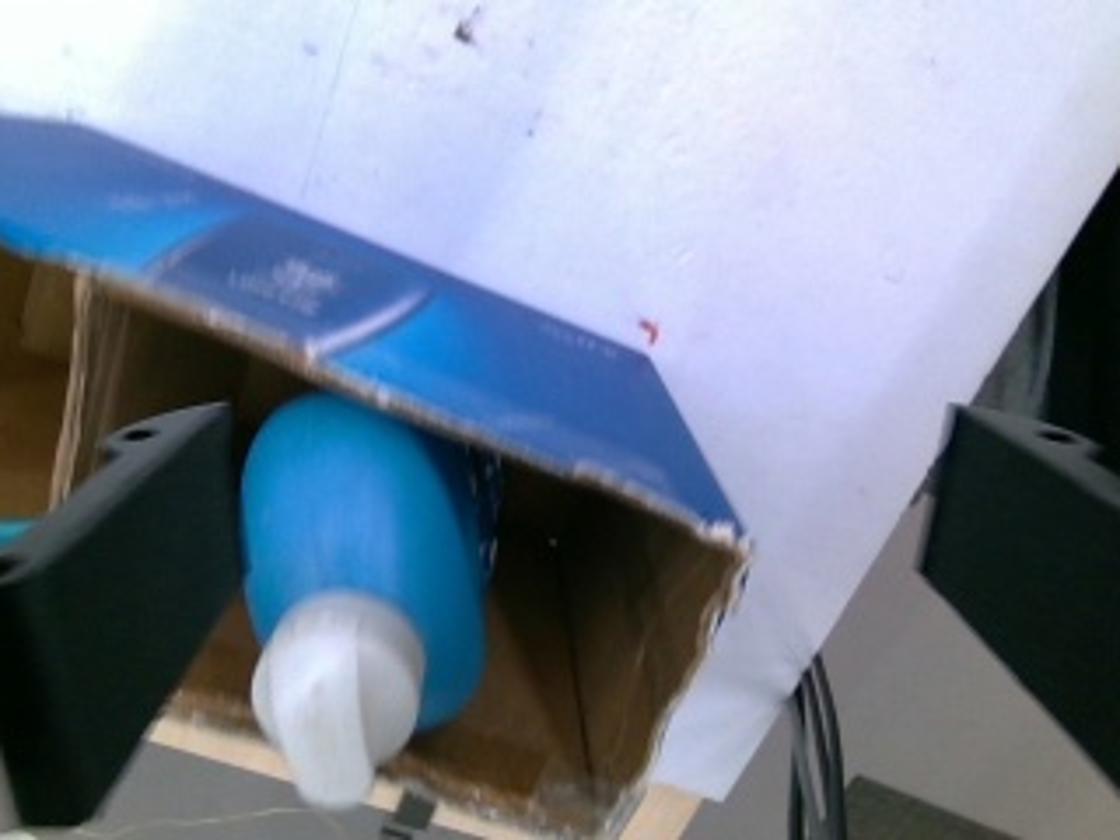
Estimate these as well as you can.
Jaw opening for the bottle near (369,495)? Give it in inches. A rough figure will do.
approximately 2 in
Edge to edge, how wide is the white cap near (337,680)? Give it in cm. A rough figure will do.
approximately 3 cm
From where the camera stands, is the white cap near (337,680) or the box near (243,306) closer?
the white cap
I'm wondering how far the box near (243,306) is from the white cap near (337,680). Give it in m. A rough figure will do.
approximately 0.08 m
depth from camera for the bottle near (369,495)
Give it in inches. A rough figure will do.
approximately 6 in
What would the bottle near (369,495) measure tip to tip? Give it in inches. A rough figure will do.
approximately 3 in
